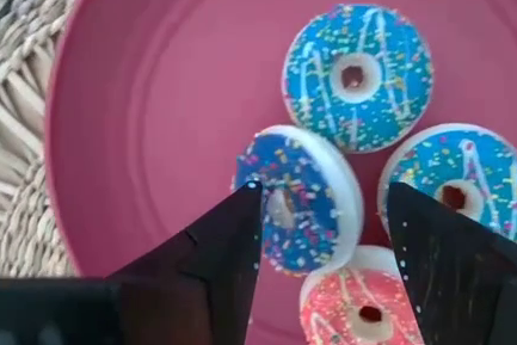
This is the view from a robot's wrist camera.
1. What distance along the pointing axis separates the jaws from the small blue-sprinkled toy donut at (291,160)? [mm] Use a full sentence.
The axial distance from the jaws to the small blue-sprinkled toy donut at (291,160) is 7 mm.
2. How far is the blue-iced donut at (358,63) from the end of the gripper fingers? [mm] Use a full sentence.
The blue-iced donut at (358,63) lies roughly 46 mm from the fingertips.
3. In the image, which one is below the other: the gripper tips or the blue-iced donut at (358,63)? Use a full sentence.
The gripper tips appear below the blue-iced donut at (358,63) in the image.
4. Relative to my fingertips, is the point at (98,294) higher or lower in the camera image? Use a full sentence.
In the camera image, the point at (98,294) appears lower than the fingertips.
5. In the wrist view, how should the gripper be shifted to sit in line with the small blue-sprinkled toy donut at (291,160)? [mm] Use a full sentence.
Aiming the tool tip at the small blue-sprinkled toy donut at (291,160) without moving forward requires 11 mm left and 11 mm up.
